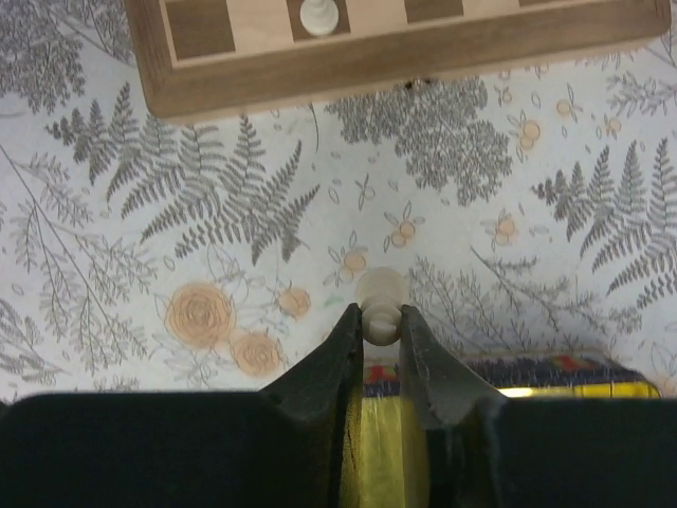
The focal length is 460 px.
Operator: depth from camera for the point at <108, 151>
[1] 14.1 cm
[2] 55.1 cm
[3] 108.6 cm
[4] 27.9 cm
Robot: 4
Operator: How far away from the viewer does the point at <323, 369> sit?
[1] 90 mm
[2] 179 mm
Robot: 1
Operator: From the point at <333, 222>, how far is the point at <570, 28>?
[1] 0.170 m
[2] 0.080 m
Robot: 1
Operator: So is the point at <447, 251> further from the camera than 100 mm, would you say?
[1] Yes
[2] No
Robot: 1
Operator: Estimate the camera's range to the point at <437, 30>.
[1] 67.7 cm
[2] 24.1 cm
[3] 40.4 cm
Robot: 2
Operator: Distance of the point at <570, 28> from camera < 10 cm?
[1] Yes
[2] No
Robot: 2
